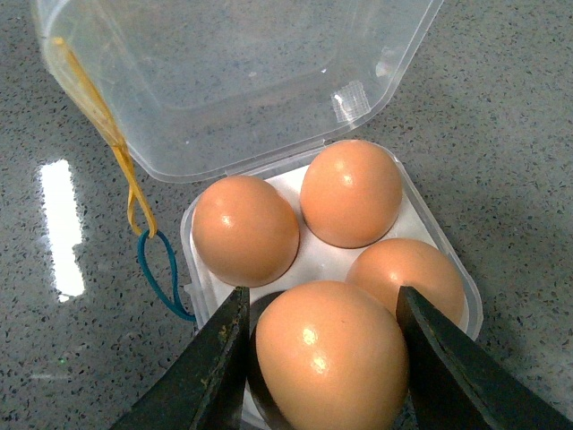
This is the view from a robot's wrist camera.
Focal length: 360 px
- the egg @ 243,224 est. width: 4.4 centimetres.
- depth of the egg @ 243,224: 12.7 centimetres.
